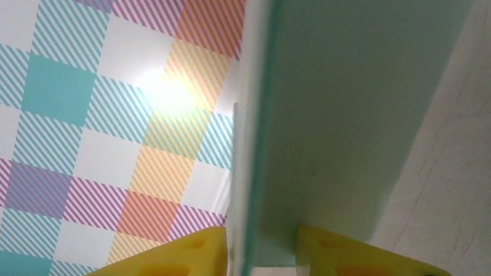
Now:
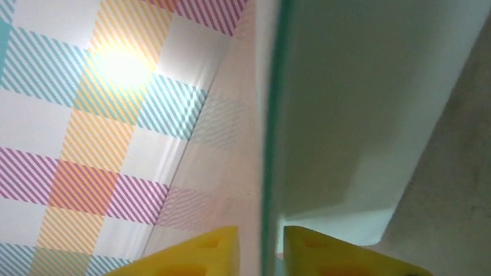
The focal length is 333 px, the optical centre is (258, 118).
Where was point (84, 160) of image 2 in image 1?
[149, 191]
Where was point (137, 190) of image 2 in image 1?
[195, 219]
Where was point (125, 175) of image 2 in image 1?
[184, 206]
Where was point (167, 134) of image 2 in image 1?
[224, 168]
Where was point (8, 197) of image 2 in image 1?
[83, 222]
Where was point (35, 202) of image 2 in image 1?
[106, 228]
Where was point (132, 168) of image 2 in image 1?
[191, 199]
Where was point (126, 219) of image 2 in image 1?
hidden
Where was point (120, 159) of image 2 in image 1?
[180, 191]
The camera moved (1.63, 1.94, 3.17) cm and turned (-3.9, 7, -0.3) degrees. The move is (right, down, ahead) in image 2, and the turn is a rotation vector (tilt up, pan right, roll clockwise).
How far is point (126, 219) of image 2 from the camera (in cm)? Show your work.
Same point in image 1: hidden, so can't triangulate
Depth by eye ≈ 55.2 cm
